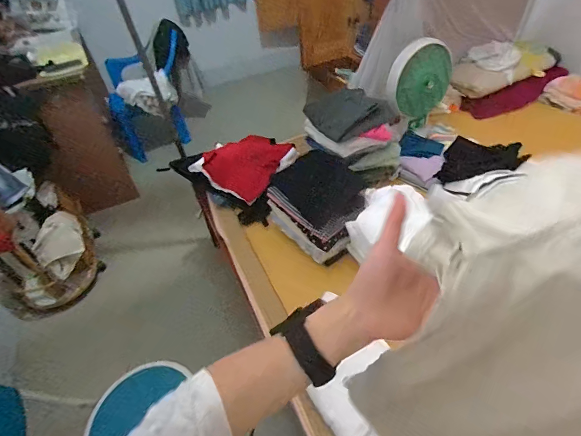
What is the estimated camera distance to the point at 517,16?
1.712 meters

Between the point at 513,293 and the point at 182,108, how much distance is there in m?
2.547

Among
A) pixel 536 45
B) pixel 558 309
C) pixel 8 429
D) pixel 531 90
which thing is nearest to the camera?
pixel 558 309

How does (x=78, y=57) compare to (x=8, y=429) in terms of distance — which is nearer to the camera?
(x=8, y=429)

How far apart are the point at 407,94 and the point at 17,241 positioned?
5.107ft

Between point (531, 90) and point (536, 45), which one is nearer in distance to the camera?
point (531, 90)

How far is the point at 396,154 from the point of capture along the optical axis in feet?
4.236

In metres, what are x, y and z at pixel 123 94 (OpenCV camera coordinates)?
(-0.913, -0.681, 2.012)

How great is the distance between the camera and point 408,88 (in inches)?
52.63

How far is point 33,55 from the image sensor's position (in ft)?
5.619

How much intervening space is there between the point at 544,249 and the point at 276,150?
4.223 ft

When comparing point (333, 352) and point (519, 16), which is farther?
point (519, 16)

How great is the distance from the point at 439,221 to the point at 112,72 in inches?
97.86

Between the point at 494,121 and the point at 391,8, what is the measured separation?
749 millimetres

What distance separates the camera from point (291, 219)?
1.128 meters

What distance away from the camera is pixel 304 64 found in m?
2.355

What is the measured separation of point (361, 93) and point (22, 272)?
154.0cm

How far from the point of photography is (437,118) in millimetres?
1589

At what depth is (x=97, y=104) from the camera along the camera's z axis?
189.3 centimetres

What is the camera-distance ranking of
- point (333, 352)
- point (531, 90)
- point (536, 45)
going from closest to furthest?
point (333, 352), point (531, 90), point (536, 45)

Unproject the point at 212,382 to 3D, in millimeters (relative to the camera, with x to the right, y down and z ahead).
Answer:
(-70, 150, 339)

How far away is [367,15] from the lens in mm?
2203

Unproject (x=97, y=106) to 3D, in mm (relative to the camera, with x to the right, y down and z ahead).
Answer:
(-977, -569, 1867)
